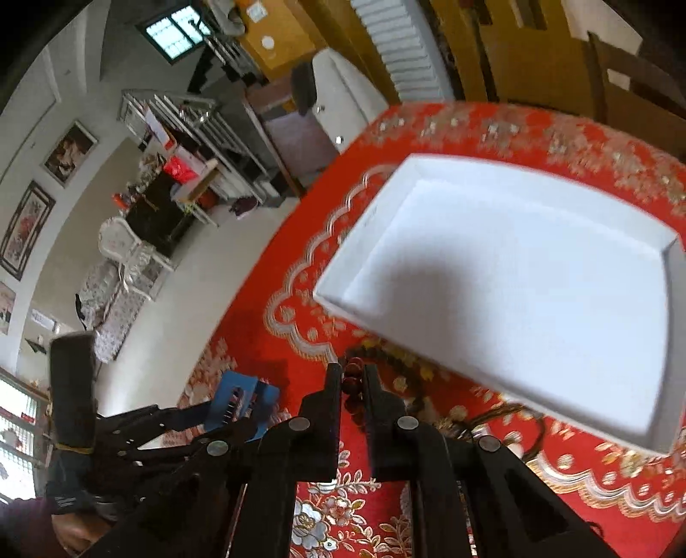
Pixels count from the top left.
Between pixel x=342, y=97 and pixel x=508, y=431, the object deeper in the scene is pixel x=342, y=97.
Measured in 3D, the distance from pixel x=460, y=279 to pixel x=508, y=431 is 13 cm.
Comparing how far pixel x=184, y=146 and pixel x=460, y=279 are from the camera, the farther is pixel x=184, y=146.
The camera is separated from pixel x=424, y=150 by 32 cm.
